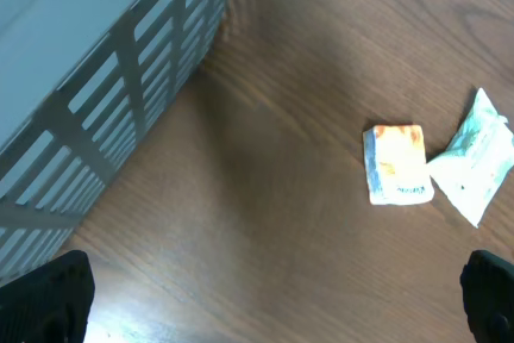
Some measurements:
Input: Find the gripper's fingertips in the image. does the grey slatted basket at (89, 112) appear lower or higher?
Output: The grey slatted basket at (89, 112) is higher in the image.
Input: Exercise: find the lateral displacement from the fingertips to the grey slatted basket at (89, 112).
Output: Should be 7.6 centimeters to the left.
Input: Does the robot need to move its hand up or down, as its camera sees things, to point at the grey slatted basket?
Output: Move up in the image.
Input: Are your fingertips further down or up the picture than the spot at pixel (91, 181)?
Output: The fingertips are further down in the picture.
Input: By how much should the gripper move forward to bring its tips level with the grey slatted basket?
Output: 7.7 centimeters more.
